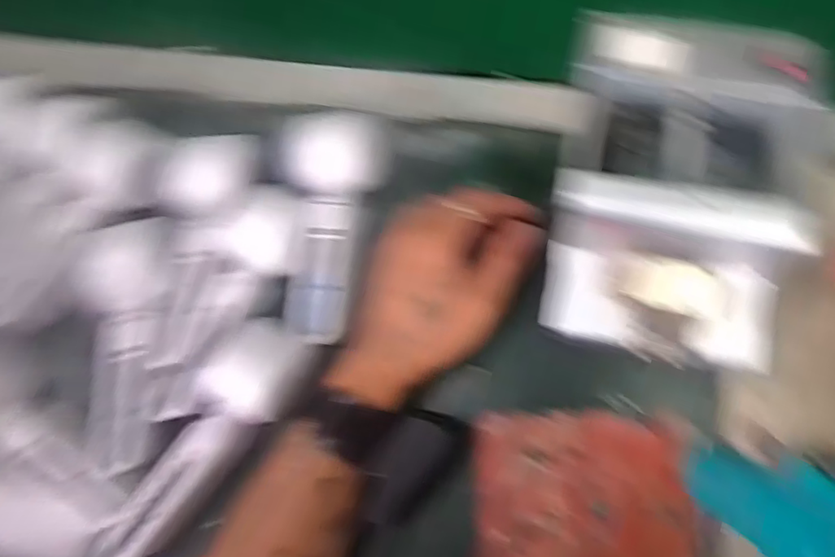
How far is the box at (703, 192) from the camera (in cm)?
38.0
